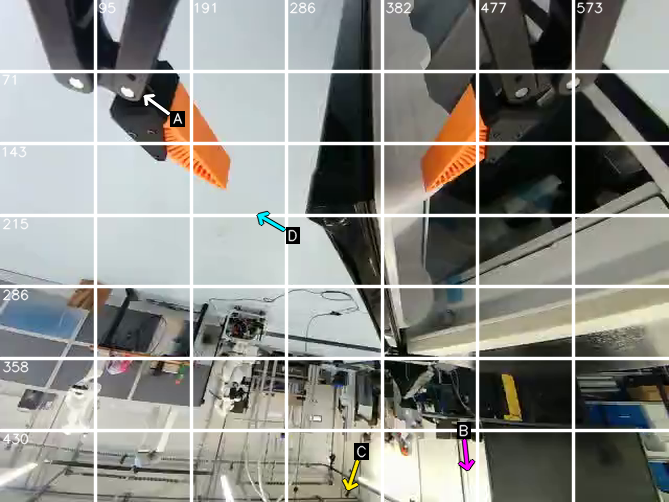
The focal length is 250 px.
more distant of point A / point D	point D
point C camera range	22.5 feet
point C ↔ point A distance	32.1 feet
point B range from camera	15.9 feet
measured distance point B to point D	21.7 feet
